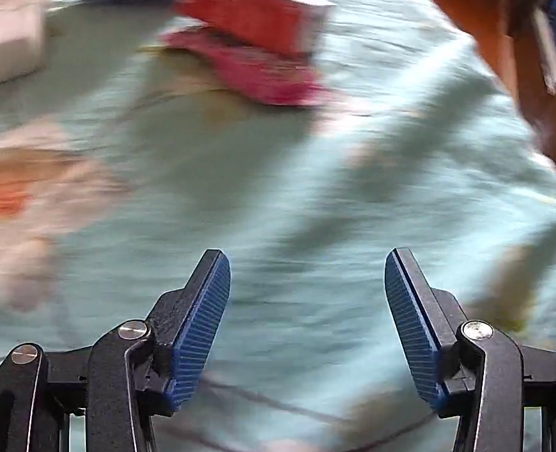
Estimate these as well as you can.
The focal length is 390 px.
Depth-wise, the spot at pixel (212,16) or the spot at pixel (469,17): which comes first? Answer: The spot at pixel (212,16) is in front.
At what distance from the camera does the spot at pixel (534,395) appear? I need it in millimetres. Answer: 65 mm from the camera.
What's the camera depth reading for the spot at pixel (255,41)? I need it in millimetres. Answer: Close to 201 mm.
I'd like to know the distance between the spot at pixel (393,242) and the spot at pixel (534,395). I need it in millimetres. Answer: About 104 mm.
How far is the spot at pixel (212,16) from the spot at pixel (255,41)? I need it in millimetres. Answer: roughly 33 mm
What distance is the spot at pixel (178,272) from the camera at? I need it in millimetres. Answer: About 143 mm.
